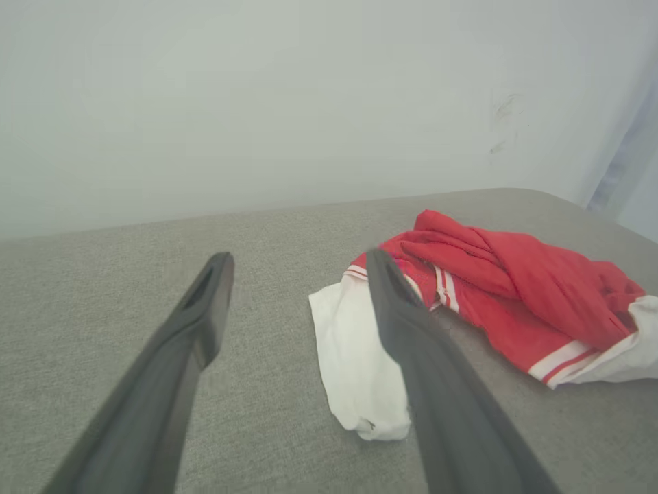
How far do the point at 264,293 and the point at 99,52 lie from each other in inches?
16.37

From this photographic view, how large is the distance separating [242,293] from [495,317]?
0.701ft

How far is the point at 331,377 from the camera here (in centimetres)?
22.9

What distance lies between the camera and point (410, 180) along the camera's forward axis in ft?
2.47

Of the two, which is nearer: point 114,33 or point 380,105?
point 114,33

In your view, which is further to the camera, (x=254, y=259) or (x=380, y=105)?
(x=380, y=105)

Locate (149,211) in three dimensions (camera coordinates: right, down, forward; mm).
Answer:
(-308, -60, 563)

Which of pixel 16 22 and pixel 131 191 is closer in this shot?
pixel 16 22

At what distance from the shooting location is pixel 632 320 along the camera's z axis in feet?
0.80

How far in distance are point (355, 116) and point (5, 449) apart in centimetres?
61.8

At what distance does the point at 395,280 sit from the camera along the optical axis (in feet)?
0.30

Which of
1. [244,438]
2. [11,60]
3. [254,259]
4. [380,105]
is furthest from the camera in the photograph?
[380,105]

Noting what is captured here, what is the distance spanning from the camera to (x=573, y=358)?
249 mm

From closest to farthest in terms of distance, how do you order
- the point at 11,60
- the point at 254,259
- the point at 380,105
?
the point at 254,259, the point at 11,60, the point at 380,105

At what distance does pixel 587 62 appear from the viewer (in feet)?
2.58

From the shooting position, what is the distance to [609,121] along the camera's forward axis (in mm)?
933

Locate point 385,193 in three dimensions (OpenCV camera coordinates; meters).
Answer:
(0.123, -0.116, 0.743)

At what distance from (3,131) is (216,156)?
0.29 m

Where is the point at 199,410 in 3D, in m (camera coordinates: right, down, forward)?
(-0.081, 0.102, 0.208)

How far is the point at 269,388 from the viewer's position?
0.742 feet

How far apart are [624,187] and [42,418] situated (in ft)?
4.48

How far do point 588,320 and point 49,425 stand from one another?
36.1 centimetres

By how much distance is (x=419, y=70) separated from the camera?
0.63 meters
